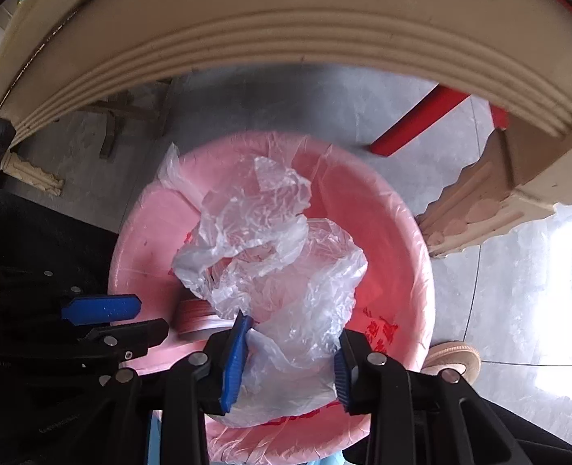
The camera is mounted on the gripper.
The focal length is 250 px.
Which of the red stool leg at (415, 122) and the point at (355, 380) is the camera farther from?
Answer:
the red stool leg at (415, 122)
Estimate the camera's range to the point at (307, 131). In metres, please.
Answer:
0.502 metres
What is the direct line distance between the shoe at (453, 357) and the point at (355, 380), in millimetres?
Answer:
368 millimetres
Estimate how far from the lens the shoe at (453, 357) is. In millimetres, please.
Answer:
295 millimetres
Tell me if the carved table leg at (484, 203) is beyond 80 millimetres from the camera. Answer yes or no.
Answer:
yes
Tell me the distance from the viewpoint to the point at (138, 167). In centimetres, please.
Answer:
57.6 centimetres
